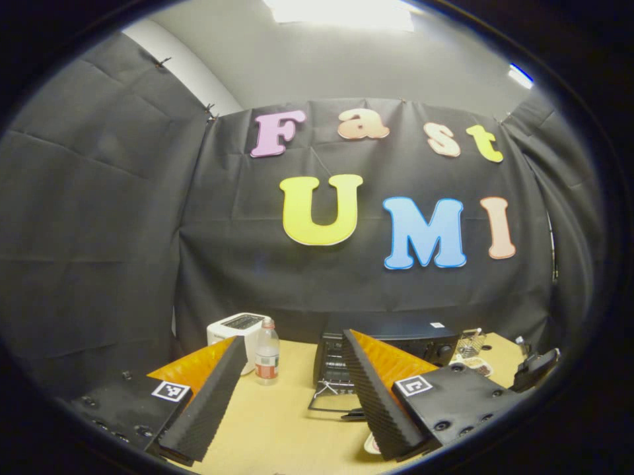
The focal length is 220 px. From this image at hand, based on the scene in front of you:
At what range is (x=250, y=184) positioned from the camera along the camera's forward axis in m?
0.944

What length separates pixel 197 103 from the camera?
39.21 inches

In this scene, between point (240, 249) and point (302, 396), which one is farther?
point (240, 249)

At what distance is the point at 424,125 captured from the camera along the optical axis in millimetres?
888

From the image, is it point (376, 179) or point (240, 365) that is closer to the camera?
point (240, 365)

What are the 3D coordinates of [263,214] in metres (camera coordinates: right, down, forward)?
(-0.233, -0.117, 0.894)

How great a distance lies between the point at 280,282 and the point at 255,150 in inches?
30.69

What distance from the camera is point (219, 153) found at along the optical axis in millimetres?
1021

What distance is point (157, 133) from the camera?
0.711 meters

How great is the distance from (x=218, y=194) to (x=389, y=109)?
3.589ft

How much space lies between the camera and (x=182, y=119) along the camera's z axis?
879 millimetres

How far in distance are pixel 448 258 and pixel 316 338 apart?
65.1cm

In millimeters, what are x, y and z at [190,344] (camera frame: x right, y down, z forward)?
(-614, 621, 792)

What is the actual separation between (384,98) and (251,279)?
4.509ft

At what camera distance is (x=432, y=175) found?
836mm

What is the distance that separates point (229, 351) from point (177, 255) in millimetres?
923

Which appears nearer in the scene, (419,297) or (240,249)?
(419,297)

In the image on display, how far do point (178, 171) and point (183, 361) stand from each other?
108.7 cm

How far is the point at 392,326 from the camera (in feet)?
1.620

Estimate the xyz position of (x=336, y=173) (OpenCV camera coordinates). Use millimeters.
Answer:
(93, -320, 900)

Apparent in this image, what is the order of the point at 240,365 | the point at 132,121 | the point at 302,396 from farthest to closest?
the point at 132,121 > the point at 302,396 > the point at 240,365

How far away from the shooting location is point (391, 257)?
2.584ft

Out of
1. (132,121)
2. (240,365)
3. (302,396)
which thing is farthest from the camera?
(132,121)
